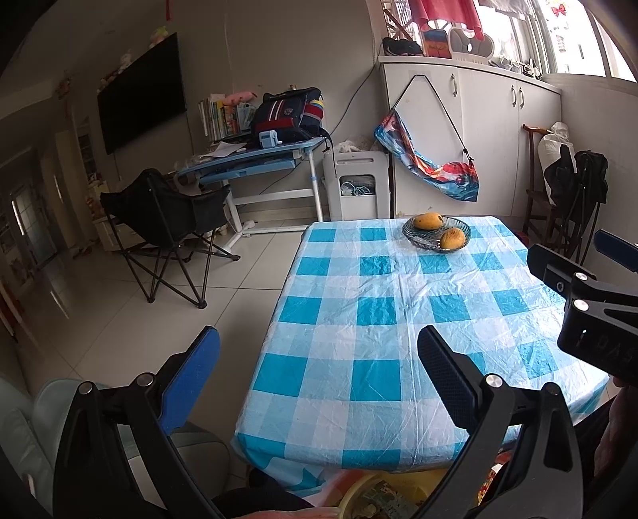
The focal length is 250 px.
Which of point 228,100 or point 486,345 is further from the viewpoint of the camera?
point 228,100

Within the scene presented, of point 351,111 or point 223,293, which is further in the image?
point 351,111

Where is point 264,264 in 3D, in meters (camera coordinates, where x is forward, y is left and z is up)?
(1.308, 0.284, -0.025)

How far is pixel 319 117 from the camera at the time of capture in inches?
40.37

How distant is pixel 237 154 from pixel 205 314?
76.3cm

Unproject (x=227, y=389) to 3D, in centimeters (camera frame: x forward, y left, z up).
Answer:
(69.4, 29.7, -42.8)

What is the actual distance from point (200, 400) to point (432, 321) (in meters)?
0.75

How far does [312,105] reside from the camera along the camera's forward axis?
1011 mm

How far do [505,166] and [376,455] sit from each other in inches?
59.68

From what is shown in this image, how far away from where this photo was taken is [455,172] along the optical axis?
1087 millimetres

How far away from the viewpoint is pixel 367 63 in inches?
42.41

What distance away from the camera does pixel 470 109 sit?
922 mm

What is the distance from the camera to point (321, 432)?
197 mm

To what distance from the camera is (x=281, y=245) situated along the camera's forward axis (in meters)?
1.45

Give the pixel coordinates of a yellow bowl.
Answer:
[382,495]

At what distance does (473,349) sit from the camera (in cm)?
24.4

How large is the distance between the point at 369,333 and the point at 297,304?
0.12m

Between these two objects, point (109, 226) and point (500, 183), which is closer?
point (500, 183)
